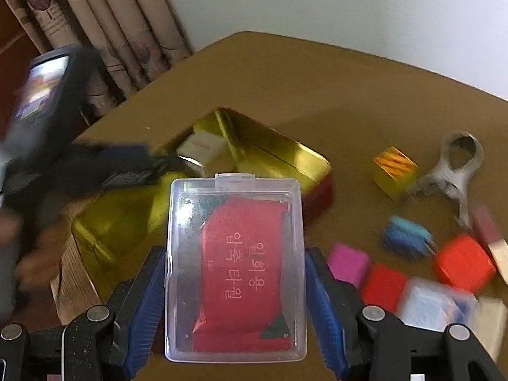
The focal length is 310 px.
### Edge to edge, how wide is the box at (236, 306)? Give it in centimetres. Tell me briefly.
5.0 cm wide.

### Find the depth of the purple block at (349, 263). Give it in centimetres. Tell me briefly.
It's 23.3 cm away.

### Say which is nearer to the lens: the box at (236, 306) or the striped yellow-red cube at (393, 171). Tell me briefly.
I'd say the box.

